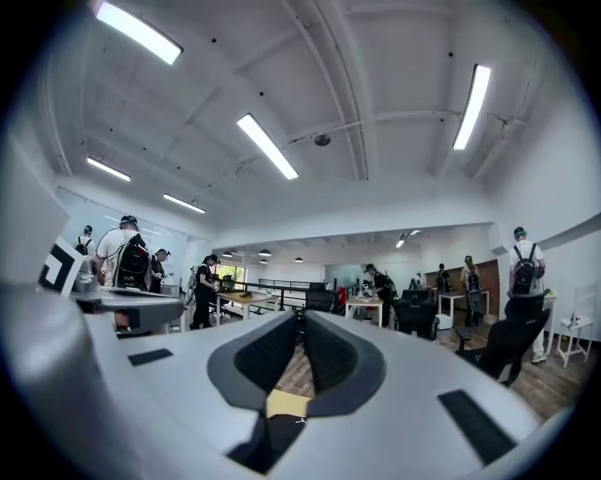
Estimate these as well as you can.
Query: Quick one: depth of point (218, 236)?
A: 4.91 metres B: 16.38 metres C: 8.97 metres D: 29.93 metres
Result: A: 4.91 metres
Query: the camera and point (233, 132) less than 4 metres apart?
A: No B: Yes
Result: B: Yes
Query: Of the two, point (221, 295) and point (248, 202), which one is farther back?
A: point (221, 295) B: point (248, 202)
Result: B: point (248, 202)
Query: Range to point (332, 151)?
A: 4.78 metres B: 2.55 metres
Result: B: 2.55 metres
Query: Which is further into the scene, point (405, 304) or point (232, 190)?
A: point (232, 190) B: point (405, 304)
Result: A: point (232, 190)
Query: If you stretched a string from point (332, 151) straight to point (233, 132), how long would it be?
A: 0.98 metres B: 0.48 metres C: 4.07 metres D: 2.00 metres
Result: D: 2.00 metres
